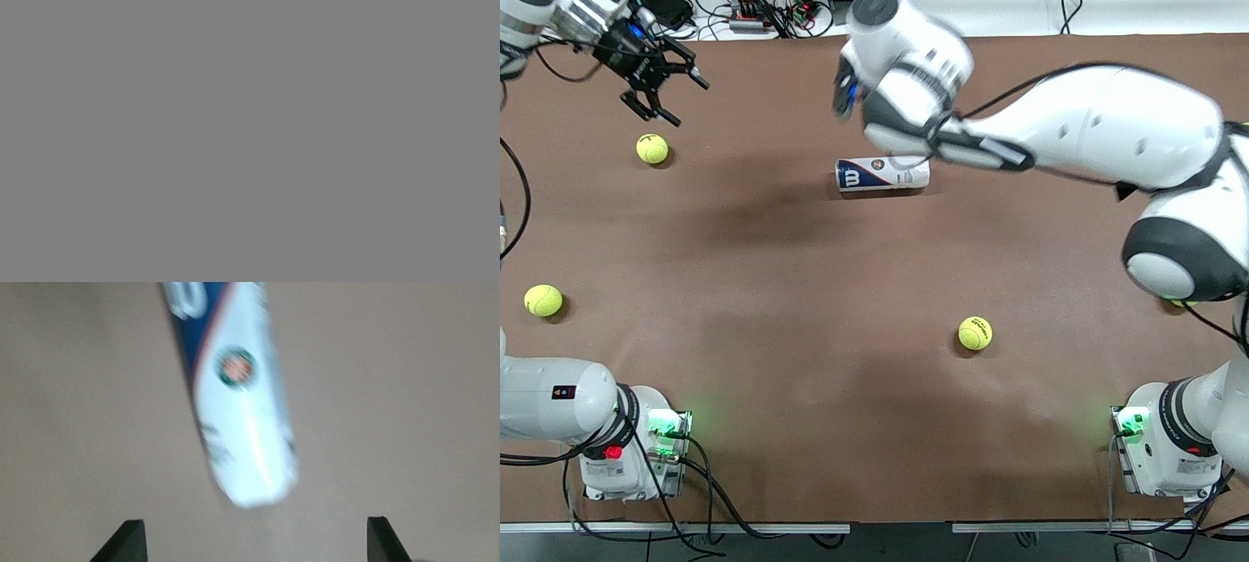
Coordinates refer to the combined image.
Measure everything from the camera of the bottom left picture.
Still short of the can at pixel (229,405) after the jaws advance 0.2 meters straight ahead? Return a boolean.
false
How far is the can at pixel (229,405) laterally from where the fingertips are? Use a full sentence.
With respect to the gripper tips, the lateral displacement of the can at pixel (229,405) is 2.9 centimeters to the left.
